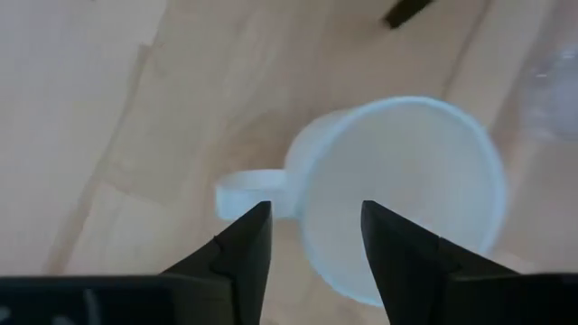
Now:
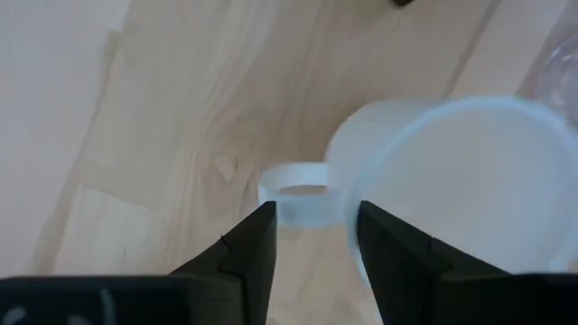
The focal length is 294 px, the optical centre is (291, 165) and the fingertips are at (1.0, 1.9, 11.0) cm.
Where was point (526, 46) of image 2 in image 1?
[507, 64]
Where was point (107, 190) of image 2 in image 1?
[127, 190]
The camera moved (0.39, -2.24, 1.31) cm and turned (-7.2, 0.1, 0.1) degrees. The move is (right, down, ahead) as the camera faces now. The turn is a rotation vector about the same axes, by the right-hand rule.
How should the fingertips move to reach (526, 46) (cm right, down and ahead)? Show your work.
Same point in image 1: (507, 64)
Lens distortion: small
Corrected for the turn = (507, 64) rotated by (7.2, -0.1, -0.1) degrees = (518, 20)
Shift in y = 20 − 46 = -26 px
Pixels from centre = 20 − 165 = -145 px
Depth = (focal length × move down − pixels from centre × move ahead) ÷ shift = (294 × (-2.24) − (-145) × 1.31) ÷ (-26) = (-658.56 − (-189.95)) ÷ (-26) = -468.61 ÷ (-26) = 18.0 cm
Right of the camera ≈ 14.7 cm
Down from the camera ≈ -7.4 cm
Offset = (right, down, depth) − fingertips = (14.7, -7.4, 18.0) − (1.0, 1.9, 11.0) = (13.7, -9.3, 7.0) cm
Would the fingertips close on that exact spot? no
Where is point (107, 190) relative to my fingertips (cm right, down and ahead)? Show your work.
Same point in image 1: (127, 190)
Lens distortion: small
Corrected for the turn = (127, 190) rotated by (7.2, -0.1, -0.1) degrees = (127, 153)
Shift in y = 153 − 190 = -37 px
Pixels from centre = 153 − 165 = -12 px
Depth = (focal length × move down − pixels from centre × move ahead) ÷ shift = (294 × (-2.24) − (-12) × 1.31) ÷ (-37) = (-658.56 − (-15.72)) ÷ (-37) = -642.84 ÷ (-37) = 17.4 cm
Right of the camera = (x − centre x) × depth ÷ focal length = (107 − 291) × 17.4 ÷ 294 = -10.9 cm
Down from the camera = (y − centre y) × depth ÷ focal length = (190 − 165) × 17.4 ÷ 294 = 1.5 cm
Offset = (right, down, depth) − fingertips = (-10.9, 1.5, 17.4) − (1.0, 1.9, 11.0) = (-11.9, -0.4, 6.4) cm
Would the fingertips close on that exact spot? no
